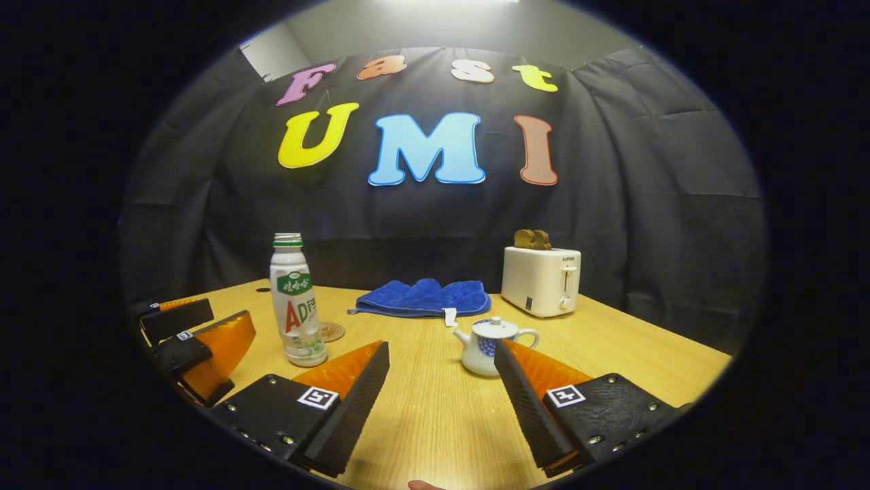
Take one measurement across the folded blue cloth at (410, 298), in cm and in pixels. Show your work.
True size: about 31.5 cm
Endpoints: (357, 298), (489, 298)
Size in pixels = 489 - 357 = 132 px
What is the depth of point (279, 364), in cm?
19.8
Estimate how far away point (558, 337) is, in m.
0.311
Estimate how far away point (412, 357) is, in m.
0.281
